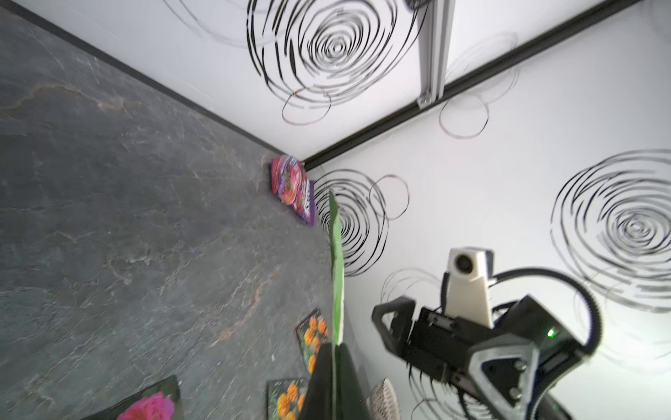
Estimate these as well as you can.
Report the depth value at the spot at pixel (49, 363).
0.162 meters
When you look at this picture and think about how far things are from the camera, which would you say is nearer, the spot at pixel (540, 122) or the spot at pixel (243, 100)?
The spot at pixel (243, 100)
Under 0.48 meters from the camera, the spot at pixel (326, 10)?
Yes
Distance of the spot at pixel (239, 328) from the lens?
0.316 meters
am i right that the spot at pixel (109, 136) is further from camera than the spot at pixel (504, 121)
No
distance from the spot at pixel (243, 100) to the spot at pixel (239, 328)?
0.380 meters
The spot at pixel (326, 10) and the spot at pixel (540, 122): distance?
0.583 meters
